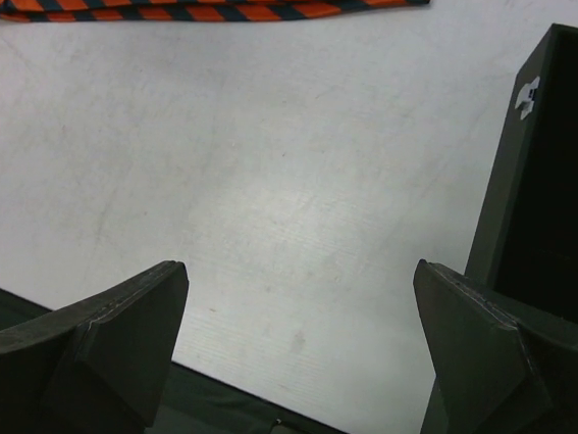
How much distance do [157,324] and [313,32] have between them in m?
0.38

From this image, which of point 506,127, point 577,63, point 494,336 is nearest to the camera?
point 494,336

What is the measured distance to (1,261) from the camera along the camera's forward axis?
16.86 inches

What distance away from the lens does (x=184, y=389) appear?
373mm

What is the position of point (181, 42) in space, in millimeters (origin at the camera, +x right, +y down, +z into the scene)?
(-118, -192, 442)

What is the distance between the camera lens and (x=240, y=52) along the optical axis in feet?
1.40

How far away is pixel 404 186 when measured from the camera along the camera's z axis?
1.223 feet

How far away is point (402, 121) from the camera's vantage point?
1.262 feet

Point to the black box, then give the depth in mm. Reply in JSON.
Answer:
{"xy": [517, 175], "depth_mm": 287}

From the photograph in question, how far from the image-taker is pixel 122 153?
0.43m

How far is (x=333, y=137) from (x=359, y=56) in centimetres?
9.0

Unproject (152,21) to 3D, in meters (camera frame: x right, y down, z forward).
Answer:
(-0.154, -0.220, 0.454)

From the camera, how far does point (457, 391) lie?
110mm

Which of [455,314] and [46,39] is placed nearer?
[455,314]

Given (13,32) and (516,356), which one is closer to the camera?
(516,356)

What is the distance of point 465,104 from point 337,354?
0.26 metres

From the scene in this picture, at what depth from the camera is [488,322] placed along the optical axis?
0.09 meters

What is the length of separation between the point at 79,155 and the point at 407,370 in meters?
0.40
